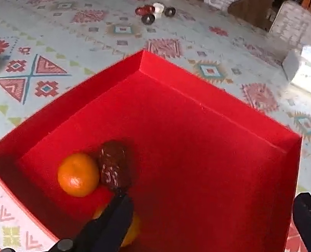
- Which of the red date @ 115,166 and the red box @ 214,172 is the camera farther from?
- the red box
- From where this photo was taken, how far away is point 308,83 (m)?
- roughly 0.397 metres
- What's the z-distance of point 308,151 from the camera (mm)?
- roughly 280 millimetres
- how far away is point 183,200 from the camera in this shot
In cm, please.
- roughly 19.7 centimetres
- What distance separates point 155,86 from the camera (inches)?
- roughly 12.0 inches
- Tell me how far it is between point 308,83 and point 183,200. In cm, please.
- roughly 37.8 centimetres
